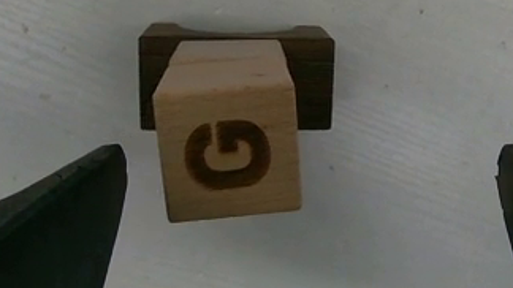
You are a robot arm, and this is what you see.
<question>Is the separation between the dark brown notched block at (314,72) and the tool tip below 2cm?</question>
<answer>No</answer>
